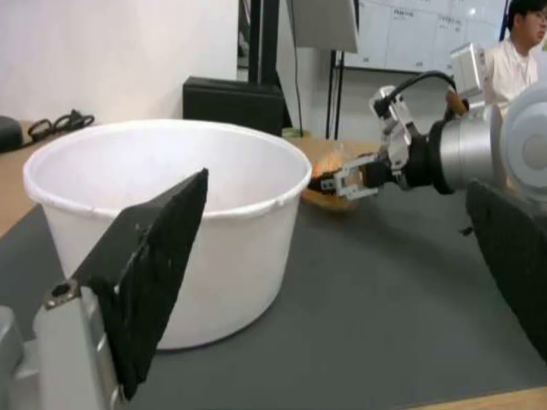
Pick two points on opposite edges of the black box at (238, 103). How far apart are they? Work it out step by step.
Physical size ≈ 20.5 cm
Opposite edges: (182, 94), (284, 112)
Apparent size = √((284 - 182)² + (112 - 94)²) = 104 px
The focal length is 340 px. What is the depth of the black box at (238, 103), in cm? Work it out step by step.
Depth = focal length · physical size / apparent size = 340 · 20.5 / 104 = 67.0 cm
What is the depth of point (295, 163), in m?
0.356
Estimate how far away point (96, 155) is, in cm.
34.2
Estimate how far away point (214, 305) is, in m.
0.259
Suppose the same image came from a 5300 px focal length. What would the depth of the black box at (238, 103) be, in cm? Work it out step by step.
Depth = focal length · physical size / apparent size = 5300 · 20.5 / 104 = 1044.7 cm
